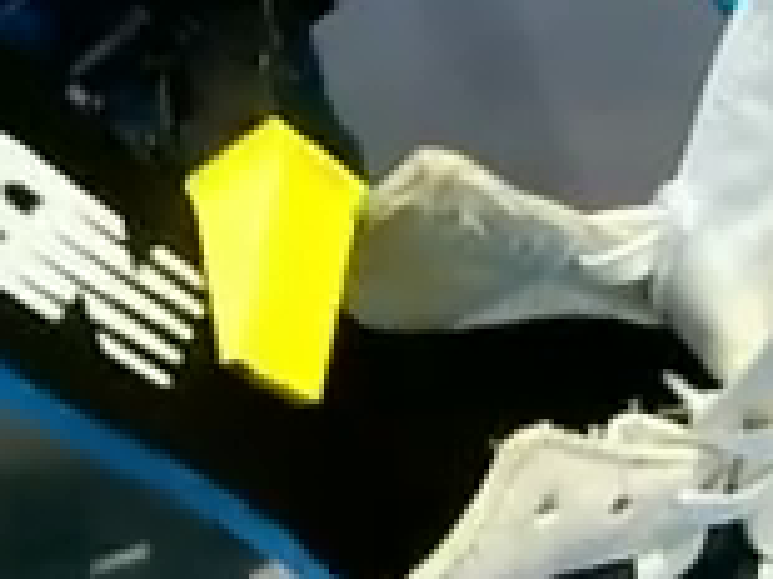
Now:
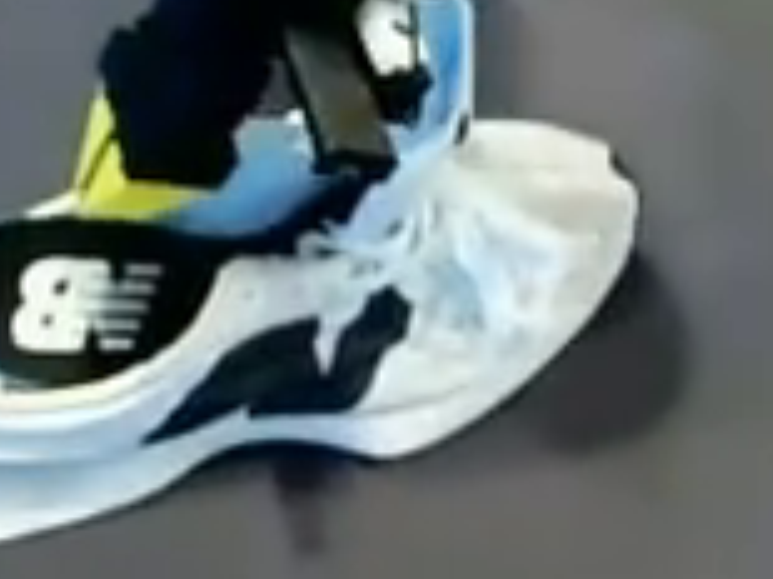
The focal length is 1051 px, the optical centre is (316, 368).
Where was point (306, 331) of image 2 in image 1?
out of view
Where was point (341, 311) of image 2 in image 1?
[668, 557]
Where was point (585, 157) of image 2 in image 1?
out of view
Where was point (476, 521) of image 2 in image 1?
out of view
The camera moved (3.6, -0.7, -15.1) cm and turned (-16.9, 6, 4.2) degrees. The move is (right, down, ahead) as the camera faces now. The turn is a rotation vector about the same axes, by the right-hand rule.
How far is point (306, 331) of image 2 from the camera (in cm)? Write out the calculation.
Match in image 1: out of view, so can't triangulate
Depth by eye ≈ 33.6 cm
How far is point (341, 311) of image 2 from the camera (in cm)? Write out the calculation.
Match in image 1: (668, 557)
Lens distortion: too large to triangulate
Depth by eye ≈ 33.9 cm
